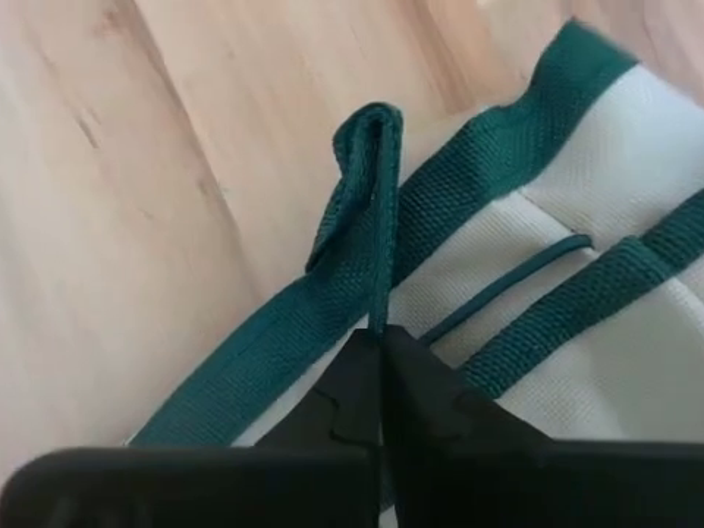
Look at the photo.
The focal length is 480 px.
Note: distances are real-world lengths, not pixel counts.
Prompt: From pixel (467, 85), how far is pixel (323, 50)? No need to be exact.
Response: It's about 2 in.

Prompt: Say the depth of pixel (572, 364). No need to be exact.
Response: 5 in.

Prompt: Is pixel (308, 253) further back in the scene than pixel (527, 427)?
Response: yes

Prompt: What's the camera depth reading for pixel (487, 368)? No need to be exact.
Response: Depth: 5 in.

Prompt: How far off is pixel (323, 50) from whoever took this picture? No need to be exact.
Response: Looks like 6 in.

